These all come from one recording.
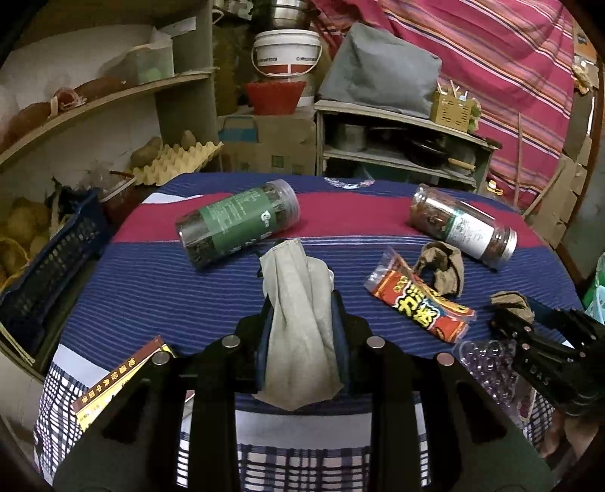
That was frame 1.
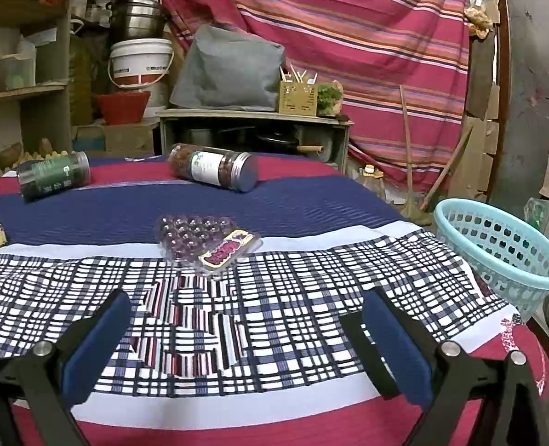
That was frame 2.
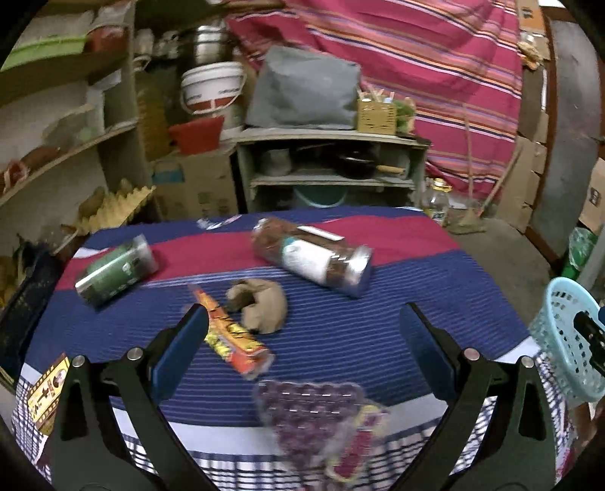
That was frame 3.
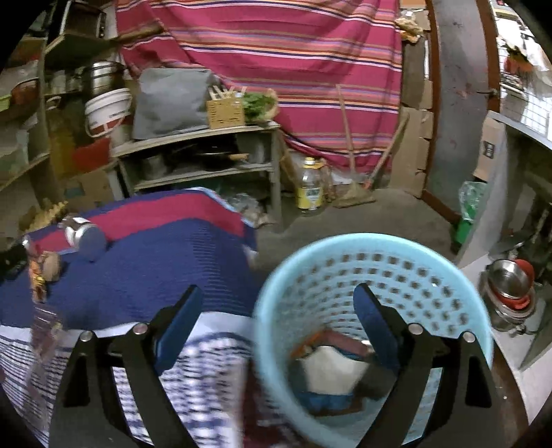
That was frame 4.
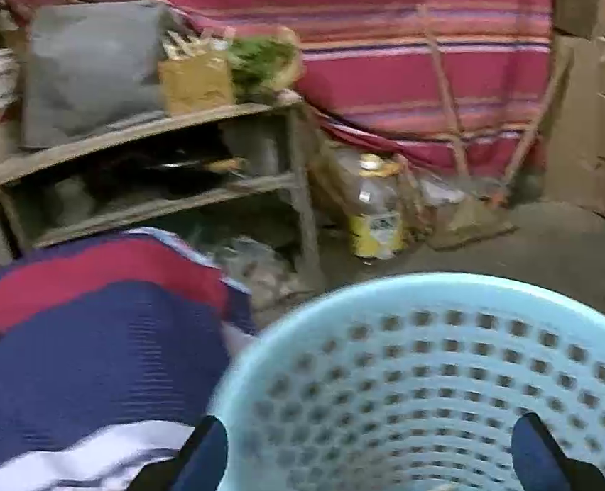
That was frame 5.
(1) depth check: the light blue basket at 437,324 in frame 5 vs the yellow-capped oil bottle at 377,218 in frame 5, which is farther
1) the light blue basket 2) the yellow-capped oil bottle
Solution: 2
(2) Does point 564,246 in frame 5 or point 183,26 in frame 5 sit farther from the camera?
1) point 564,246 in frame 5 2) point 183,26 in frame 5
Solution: 1
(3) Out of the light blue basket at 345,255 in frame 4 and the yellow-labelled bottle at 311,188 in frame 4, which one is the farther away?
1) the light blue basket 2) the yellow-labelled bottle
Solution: 2
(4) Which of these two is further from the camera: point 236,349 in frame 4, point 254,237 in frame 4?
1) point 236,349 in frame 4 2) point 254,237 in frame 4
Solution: 2
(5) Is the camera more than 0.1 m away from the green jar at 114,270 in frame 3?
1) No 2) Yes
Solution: 2
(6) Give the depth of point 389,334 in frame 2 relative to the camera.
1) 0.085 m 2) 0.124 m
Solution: 1
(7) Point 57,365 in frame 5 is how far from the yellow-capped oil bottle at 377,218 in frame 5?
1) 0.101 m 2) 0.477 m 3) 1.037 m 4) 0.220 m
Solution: 3
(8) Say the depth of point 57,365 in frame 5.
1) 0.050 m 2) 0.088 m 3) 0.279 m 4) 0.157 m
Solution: 3
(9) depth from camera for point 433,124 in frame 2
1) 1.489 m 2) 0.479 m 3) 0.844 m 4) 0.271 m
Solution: 1
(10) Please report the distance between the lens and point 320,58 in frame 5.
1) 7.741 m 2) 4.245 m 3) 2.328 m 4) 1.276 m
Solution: 4
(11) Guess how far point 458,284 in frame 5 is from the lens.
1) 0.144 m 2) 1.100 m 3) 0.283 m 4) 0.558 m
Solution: 3
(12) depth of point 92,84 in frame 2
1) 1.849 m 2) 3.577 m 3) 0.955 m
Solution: 3
